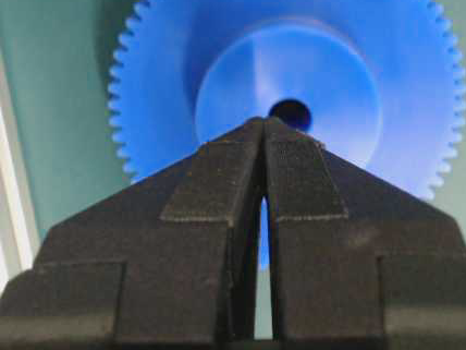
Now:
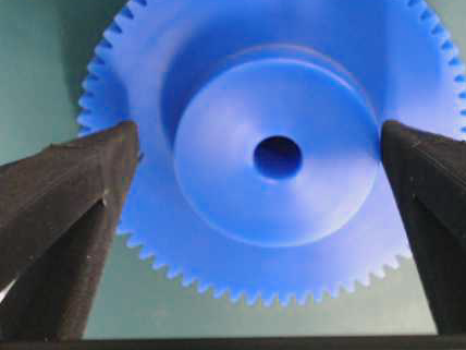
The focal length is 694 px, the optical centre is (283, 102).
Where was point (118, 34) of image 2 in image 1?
[146, 8]
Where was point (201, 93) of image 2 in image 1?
[222, 55]
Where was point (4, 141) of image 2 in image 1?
[38, 115]
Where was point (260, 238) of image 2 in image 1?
hidden
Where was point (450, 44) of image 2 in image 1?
[442, 19]
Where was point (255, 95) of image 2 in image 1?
[269, 57]
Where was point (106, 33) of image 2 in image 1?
[136, 7]
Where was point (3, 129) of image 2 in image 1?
[38, 103]
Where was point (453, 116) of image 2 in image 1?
[448, 80]
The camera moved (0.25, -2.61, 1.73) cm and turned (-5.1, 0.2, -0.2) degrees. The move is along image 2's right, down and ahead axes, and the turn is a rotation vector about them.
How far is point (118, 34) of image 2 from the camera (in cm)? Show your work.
In image 1: (146, 8)
Lens distortion: small
Without the rotation = (146, 8) rotated by (5.1, -0.2, 0.2) degrees = (142, -56)
Parallax in y = -56 - 34 = -90 px
Pixels from centre = -56 - 102 = -158 px
Depth = (focal length * move down - pixels from centre * move ahead) / parallax = (694 * (-2.61) - (-158) * 1.73) / (-90) = (-1811.34 - (-273.34)) / (-90) = -1538 / (-90) = 17.1 cm
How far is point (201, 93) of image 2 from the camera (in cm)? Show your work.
In image 1: (222, 55)
Lens distortion: small
Without the rotation = (222, 55) rotated by (5.1, -0.2, 0.2) degrees = (219, -8)
Parallax in y = -8 - 93 = -101 px
Pixels from centre = -8 - 102 = -110 px
Depth = (focal length * move down - pixels from centre * move ahead) / parallax = (694 * (-2.61) - (-110) * 1.73) / (-101) = (-1811.34 - (-190.3)) / (-101) = -1621.04 / (-101) = 16.0 cm
